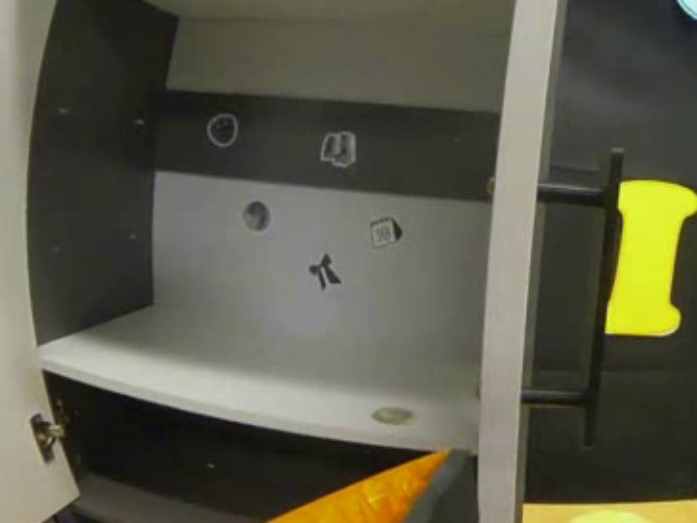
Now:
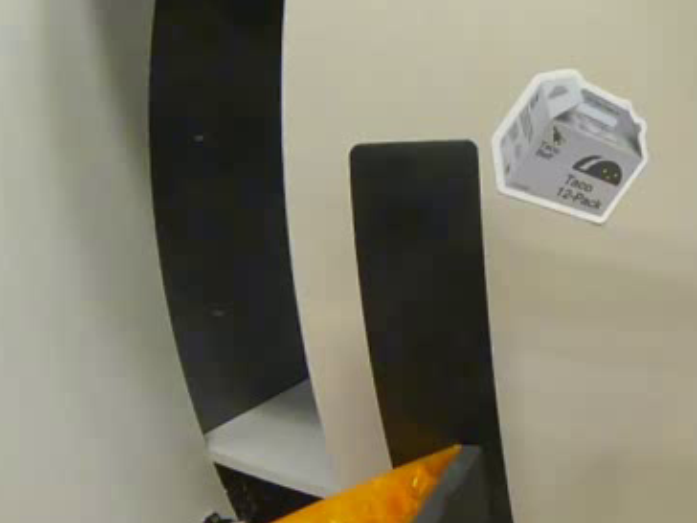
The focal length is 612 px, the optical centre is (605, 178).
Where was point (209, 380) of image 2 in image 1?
[45, 303]
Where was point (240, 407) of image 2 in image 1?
[71, 327]
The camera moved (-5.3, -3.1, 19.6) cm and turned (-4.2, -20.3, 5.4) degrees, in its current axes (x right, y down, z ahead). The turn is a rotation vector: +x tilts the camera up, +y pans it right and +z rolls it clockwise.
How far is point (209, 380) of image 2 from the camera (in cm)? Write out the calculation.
In image 1: (45, 303)
Lens distortion: too large to triangulate
Depth: about 39.6 cm
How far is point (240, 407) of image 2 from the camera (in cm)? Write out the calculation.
In image 1: (71, 327)
Lens distortion: too large to triangulate
Depth: about 43.0 cm
